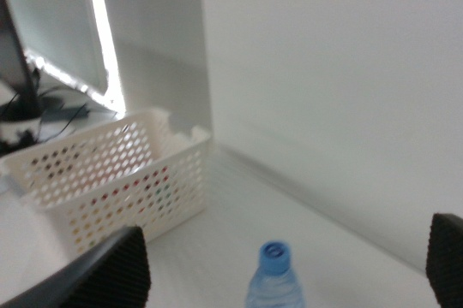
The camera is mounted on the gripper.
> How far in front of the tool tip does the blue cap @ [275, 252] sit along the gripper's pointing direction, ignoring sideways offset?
22.9cm
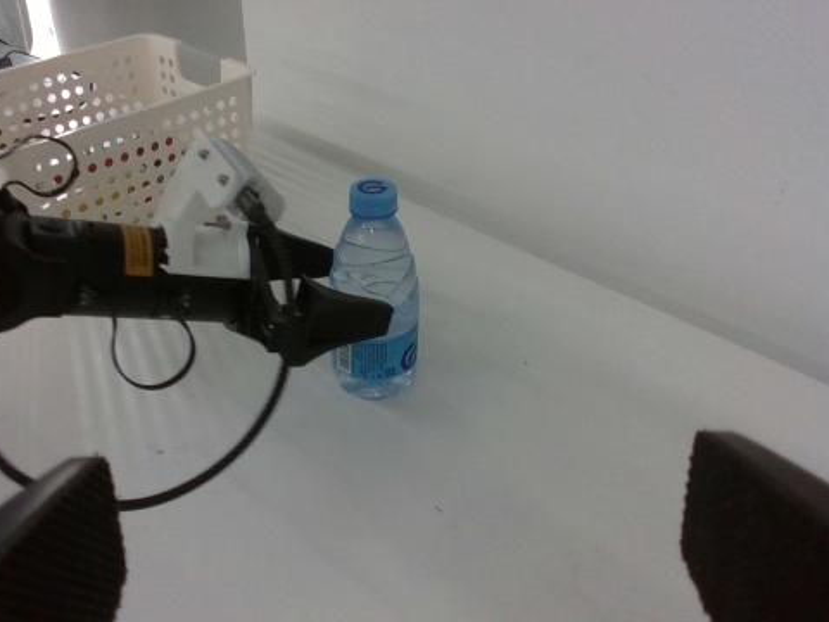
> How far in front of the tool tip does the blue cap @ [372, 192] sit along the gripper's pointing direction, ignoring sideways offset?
40.7cm
